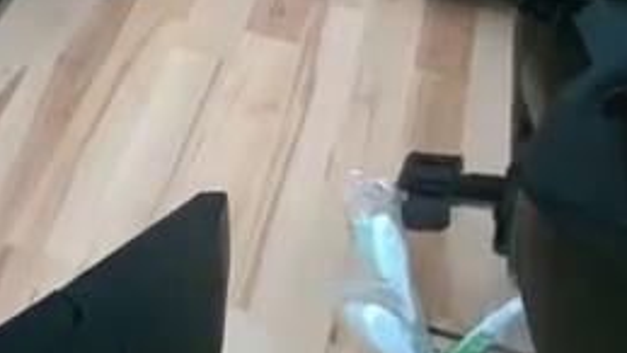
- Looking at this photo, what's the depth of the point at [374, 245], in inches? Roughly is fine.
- Approximately 12 in.
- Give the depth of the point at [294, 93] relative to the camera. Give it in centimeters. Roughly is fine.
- Approximately 57 cm.
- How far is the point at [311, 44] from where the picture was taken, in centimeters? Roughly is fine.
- Approximately 59 cm.
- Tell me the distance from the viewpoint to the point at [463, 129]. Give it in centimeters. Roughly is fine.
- Approximately 57 cm.
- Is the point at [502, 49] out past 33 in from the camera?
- No.
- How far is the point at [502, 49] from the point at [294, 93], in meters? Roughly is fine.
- Approximately 0.17 m.
